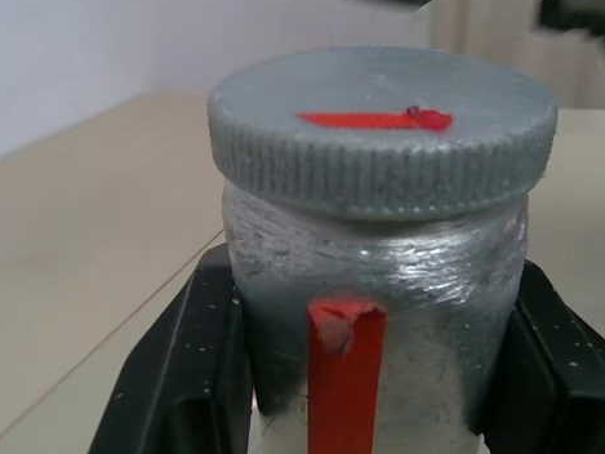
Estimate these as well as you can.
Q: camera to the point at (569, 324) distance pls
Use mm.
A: Its depth is about 67 millimetres.
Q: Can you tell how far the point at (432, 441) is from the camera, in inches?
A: The point at (432, 441) sits about 3 inches away.
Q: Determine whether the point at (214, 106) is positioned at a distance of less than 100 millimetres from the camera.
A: Yep
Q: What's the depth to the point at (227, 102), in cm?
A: Looks like 6 centimetres.
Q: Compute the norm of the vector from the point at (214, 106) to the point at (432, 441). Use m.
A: 0.05 metres or so.
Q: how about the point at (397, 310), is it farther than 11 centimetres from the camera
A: Nope
